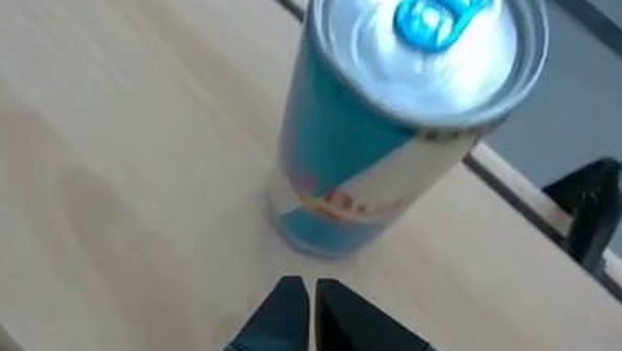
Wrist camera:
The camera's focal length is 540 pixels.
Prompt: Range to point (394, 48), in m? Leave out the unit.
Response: 0.118

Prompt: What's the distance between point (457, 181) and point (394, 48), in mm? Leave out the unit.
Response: 151

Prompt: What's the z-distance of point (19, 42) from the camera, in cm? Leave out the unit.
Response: 25.1

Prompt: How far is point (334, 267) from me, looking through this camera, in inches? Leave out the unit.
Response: 9.2

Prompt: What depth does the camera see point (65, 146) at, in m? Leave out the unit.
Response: 0.236

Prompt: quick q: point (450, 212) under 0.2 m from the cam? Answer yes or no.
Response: no

